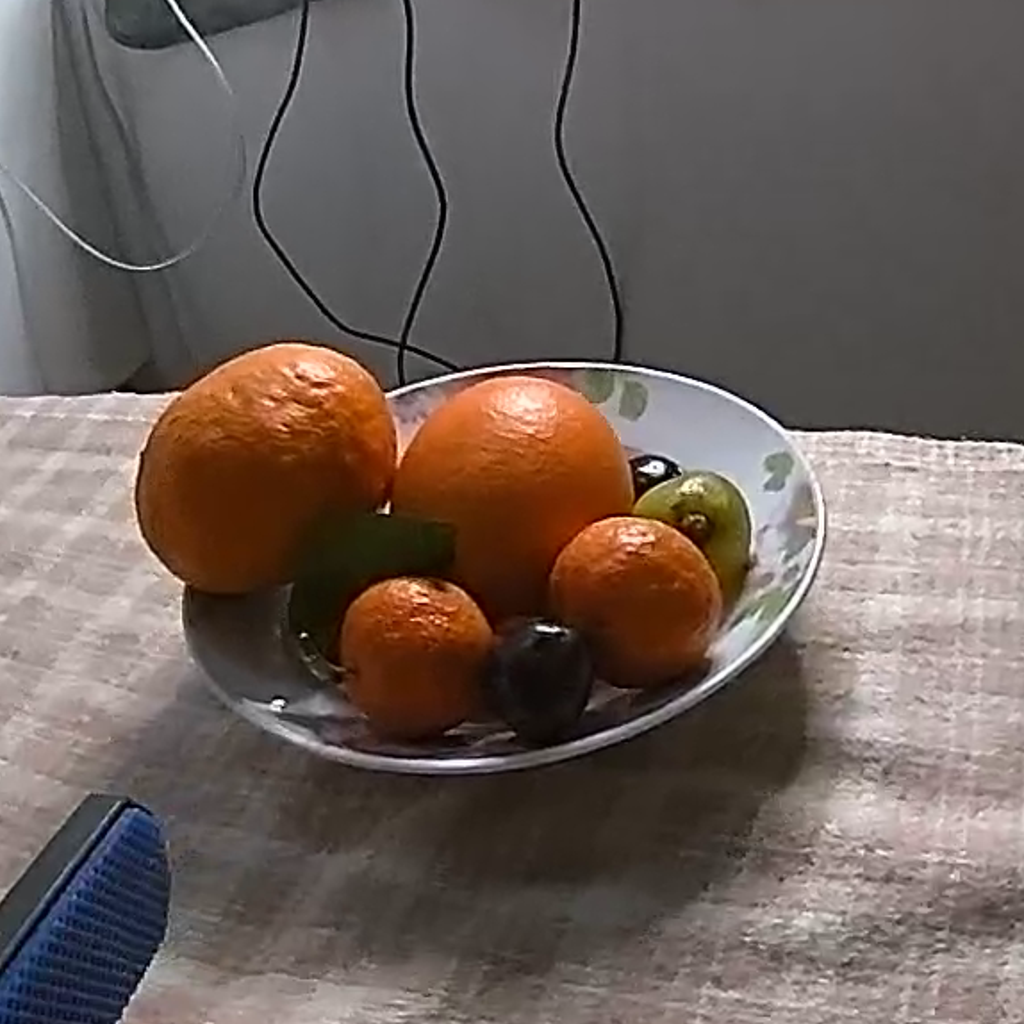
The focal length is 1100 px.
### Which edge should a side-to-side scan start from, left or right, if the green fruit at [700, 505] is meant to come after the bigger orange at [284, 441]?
left

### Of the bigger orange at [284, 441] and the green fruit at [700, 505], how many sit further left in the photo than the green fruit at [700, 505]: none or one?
one

